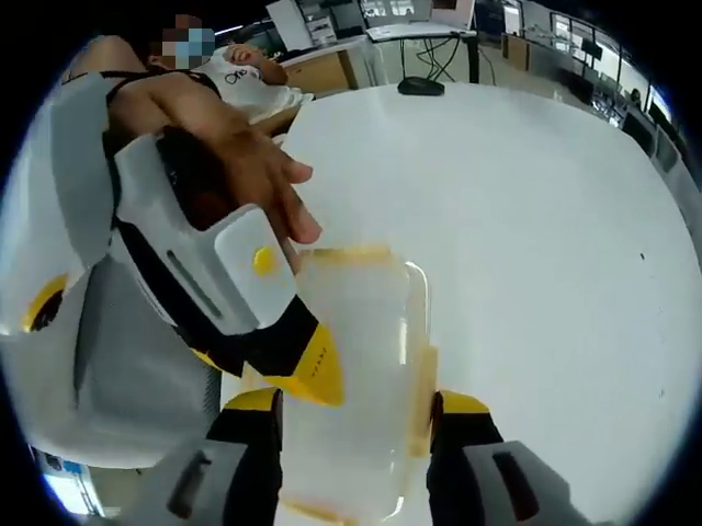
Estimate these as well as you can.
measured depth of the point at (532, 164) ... 22.5 cm
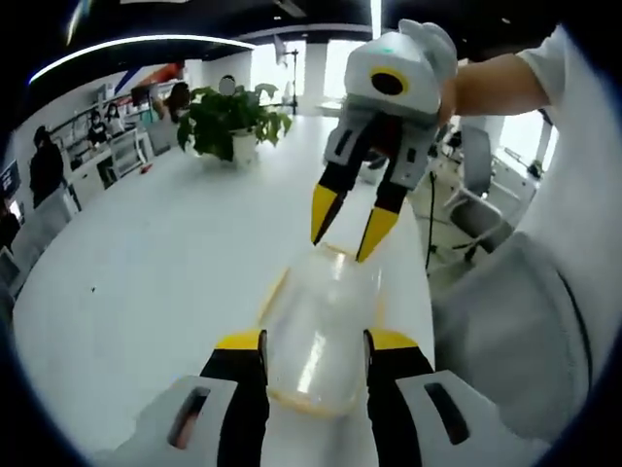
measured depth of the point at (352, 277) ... 30.8 cm
